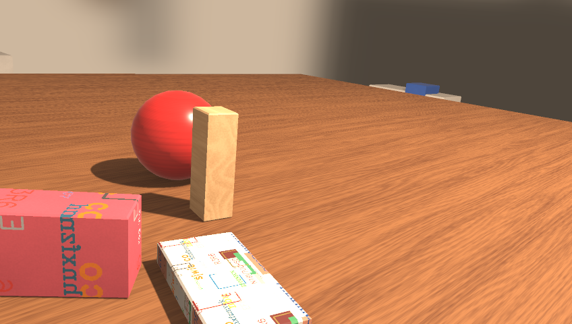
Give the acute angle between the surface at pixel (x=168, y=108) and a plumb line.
47 degrees.
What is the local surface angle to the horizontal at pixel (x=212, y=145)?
90 degrees.
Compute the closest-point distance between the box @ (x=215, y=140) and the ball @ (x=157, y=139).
2.8cm.
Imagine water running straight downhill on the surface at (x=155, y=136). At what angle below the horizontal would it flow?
77 degrees.
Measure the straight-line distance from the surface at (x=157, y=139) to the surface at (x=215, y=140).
6.3cm.
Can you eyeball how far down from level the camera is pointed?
16 degrees.
